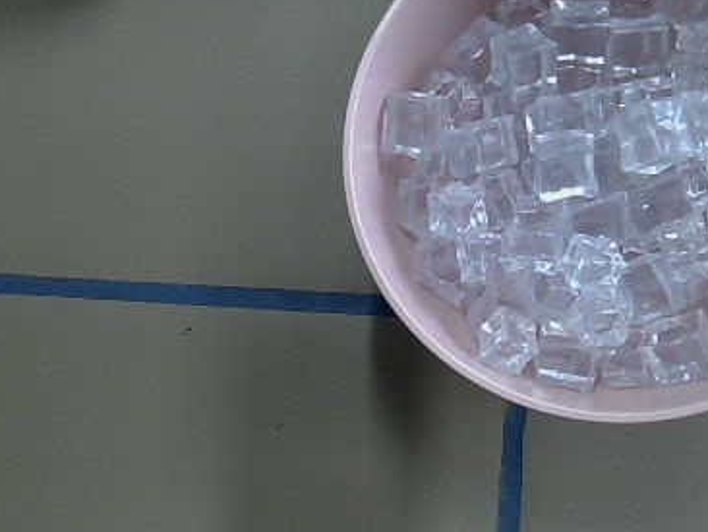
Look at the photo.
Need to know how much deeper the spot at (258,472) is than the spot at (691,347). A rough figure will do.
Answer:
~7 centimetres.
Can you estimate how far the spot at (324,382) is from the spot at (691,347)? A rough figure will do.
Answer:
~17 centimetres.
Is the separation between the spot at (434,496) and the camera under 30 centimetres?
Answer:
No.
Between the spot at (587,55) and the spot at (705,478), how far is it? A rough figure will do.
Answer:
~19 centimetres.
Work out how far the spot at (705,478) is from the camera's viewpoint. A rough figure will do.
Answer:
~39 centimetres.
